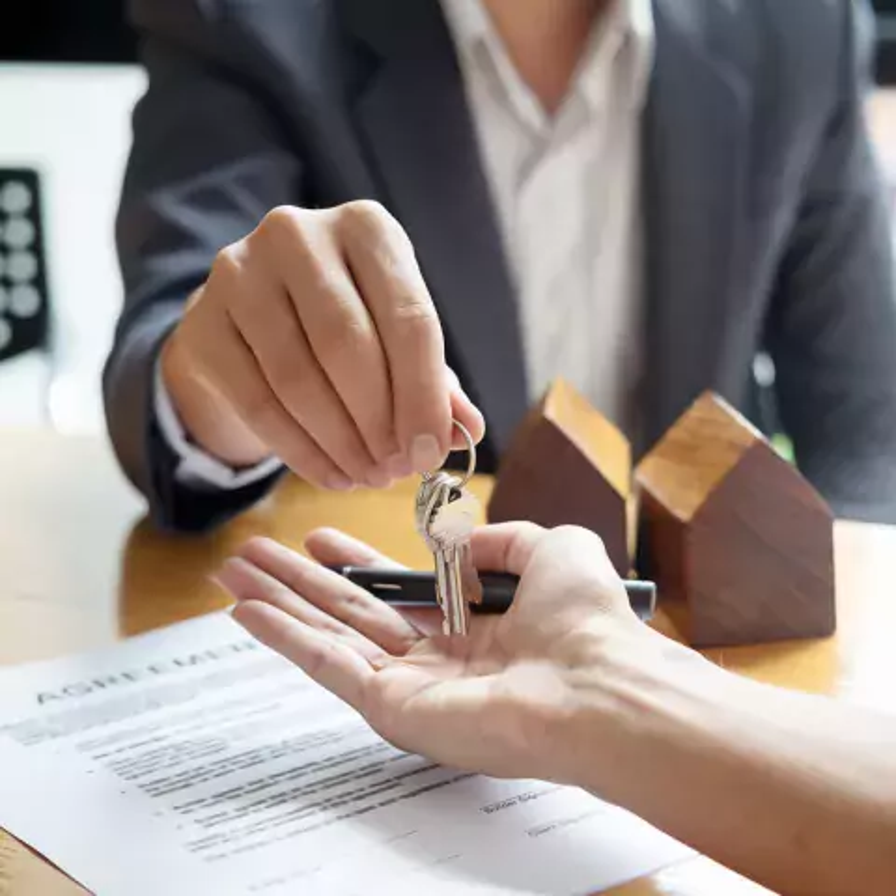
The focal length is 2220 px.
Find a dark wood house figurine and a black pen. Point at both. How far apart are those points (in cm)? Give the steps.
Dark wood house figurine: at (734, 534), depth ≈ 94.3 cm
Black pen: at (490, 588), depth ≈ 89.2 cm
Offset in the image plane ≈ 10.7 cm
Depth offset = 94.3 − 89.2 = 5.1 cm
Distance = √(offset in the image plane² + depth offset²) = √(10.7² + 5.1²) = 11.9 cm
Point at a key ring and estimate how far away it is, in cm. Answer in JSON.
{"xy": [471, 456], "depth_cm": 91.4}
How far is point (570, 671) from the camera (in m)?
0.807
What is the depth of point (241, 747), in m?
0.854
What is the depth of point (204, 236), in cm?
122.5
